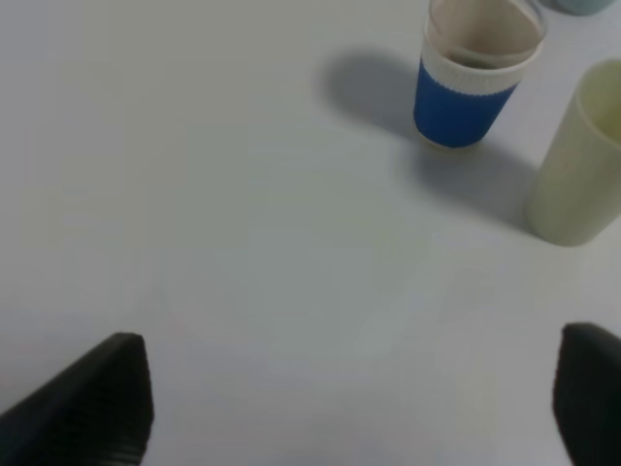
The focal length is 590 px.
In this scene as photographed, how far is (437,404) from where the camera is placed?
32.6 cm

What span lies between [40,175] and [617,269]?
39.3 centimetres

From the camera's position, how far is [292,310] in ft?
1.174

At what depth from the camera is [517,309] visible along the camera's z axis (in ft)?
1.195

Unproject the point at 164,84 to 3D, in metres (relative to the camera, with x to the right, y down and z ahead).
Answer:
(-0.117, -0.116, 0.478)

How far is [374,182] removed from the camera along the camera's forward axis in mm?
423

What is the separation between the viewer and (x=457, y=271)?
1.245 feet

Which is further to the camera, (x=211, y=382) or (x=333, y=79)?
(x=333, y=79)

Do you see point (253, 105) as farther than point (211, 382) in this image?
Yes

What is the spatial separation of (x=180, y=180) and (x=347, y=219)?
0.398ft

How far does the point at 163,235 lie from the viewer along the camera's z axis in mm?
388

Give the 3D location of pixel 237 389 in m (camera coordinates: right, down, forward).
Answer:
(-0.040, 0.088, 0.327)

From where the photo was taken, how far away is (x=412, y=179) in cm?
42.5

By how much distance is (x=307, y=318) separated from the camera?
13.96 inches

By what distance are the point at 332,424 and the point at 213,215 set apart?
0.160 m

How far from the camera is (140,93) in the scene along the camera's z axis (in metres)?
0.471

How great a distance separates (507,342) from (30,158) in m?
0.345

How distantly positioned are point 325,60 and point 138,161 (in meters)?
0.184

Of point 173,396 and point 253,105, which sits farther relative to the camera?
point 253,105

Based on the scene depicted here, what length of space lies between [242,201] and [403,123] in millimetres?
145

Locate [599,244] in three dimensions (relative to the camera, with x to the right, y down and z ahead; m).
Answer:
(0.192, 0.010, 0.396)
